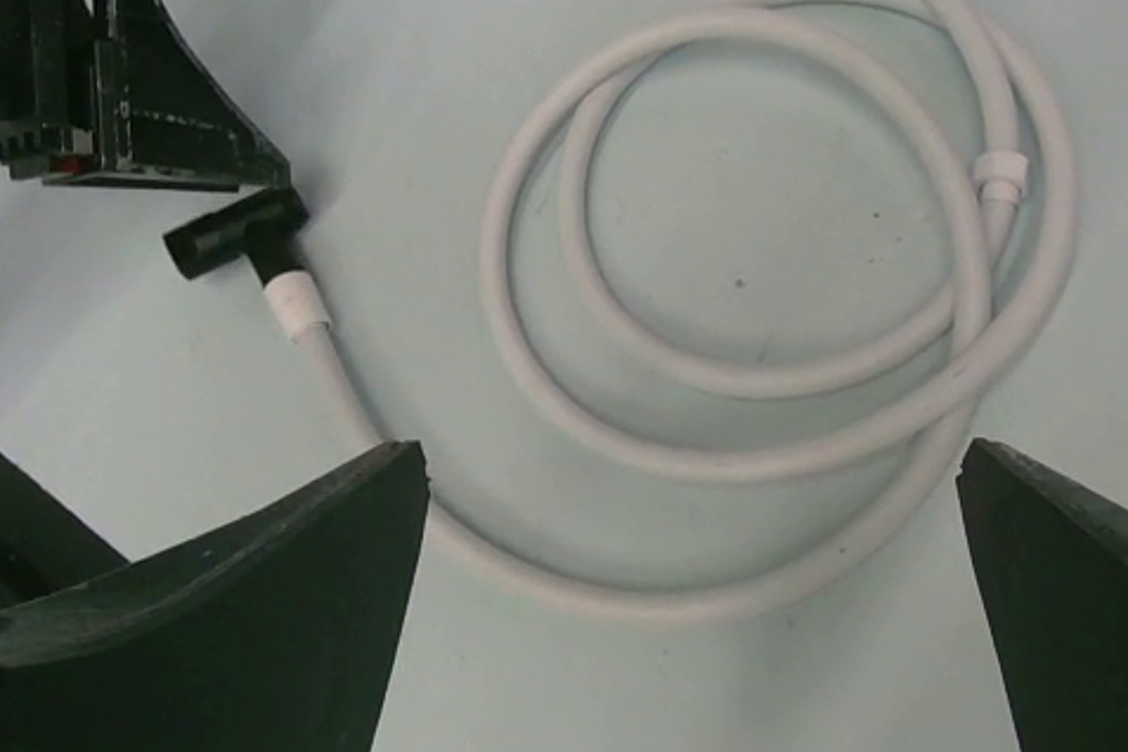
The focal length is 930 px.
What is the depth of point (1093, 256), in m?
0.378
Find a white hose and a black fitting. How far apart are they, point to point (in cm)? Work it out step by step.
White hose: at (928, 419), depth ≈ 34.2 cm
Black fitting: at (258, 225), depth ≈ 43.2 cm
Difference in the image plane ≈ 30.3 cm
Depth difference = 43.2 - 34.2 = 9.0 cm
Straight-line distance = √(difference in the image plane² + depth difference²) = √(30.3² + 9.0²) = 31.6 cm
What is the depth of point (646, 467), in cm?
37.5
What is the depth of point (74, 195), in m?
0.486
